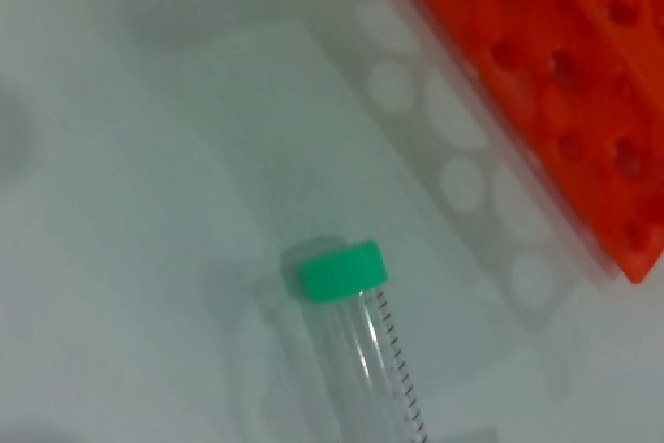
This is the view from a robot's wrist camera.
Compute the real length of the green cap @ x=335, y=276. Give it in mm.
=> I'd say 22 mm.
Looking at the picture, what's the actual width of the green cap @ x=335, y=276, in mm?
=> My estimate is 12 mm.
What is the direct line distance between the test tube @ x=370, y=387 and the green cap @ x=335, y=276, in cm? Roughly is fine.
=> I get 3 cm.
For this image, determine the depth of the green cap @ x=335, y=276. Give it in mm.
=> Roughly 197 mm from the viewpoint.
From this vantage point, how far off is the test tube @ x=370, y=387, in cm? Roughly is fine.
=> Estimated at 21 cm.
